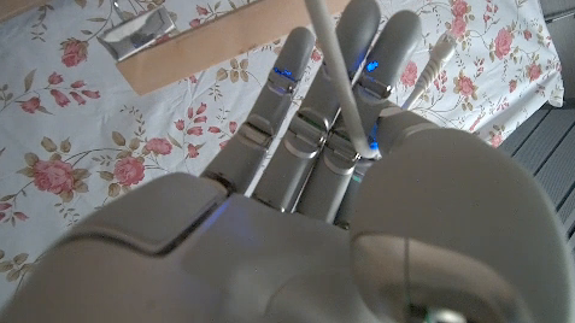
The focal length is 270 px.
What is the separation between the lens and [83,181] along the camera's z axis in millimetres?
519

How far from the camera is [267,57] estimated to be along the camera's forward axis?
1.869 ft

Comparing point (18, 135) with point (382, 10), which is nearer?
point (18, 135)

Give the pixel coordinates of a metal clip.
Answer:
[133, 29]

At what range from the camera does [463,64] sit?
717mm

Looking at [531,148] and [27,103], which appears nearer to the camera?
[27,103]

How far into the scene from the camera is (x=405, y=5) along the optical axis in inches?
25.26

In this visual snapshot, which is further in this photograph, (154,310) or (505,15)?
(505,15)

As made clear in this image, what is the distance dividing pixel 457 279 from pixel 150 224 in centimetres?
6.5

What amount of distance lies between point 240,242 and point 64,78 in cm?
56.8

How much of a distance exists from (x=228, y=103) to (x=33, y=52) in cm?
29.7

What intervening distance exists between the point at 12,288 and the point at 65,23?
1.367 feet

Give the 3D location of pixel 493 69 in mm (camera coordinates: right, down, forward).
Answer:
(642, -265, 751)

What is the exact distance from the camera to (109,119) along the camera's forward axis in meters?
0.515

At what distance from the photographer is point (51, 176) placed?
505 mm

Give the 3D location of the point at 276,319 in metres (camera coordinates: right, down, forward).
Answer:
(-0.002, 0.029, 0.055)

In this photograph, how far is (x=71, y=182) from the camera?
0.515 m

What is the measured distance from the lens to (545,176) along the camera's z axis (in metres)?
1.384

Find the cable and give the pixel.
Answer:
(327,30)
